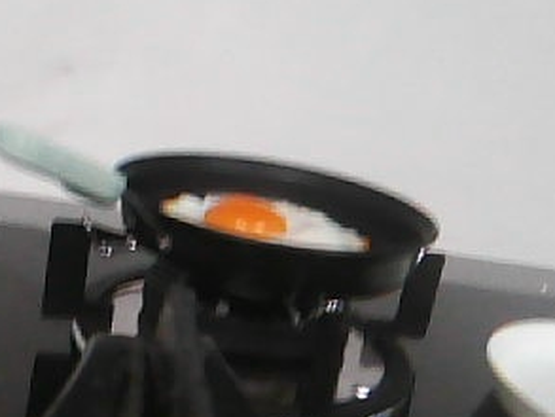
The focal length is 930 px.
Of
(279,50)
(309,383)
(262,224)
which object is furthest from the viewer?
(279,50)

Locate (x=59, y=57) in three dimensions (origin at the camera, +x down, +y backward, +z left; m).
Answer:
(-0.117, -0.704, 0.168)

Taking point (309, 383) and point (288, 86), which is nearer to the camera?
point (309, 383)

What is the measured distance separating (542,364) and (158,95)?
1.150ft

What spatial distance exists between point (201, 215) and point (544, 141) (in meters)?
0.421

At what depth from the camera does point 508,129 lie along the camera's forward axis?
79.1 cm

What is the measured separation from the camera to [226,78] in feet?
2.410

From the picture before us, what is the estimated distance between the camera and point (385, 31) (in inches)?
29.42

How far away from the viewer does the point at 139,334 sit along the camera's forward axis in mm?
436

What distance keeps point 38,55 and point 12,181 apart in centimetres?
10.4

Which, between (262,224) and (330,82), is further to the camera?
(330,82)

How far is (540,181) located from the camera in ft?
2.656

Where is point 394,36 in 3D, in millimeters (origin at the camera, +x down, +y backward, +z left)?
(-136, -750, -92)

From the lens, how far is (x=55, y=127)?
2.364 ft

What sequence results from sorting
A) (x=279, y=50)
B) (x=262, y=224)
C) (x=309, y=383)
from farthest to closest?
(x=279, y=50) → (x=262, y=224) → (x=309, y=383)

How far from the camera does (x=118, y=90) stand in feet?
2.365

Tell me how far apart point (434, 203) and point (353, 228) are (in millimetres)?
298

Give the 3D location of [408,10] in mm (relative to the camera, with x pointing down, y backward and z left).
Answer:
(-155, -746, -101)

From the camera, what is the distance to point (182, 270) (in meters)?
0.420

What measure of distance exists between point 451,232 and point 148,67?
29.2 cm

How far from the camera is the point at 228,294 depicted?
0.431 m

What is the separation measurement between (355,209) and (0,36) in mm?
330
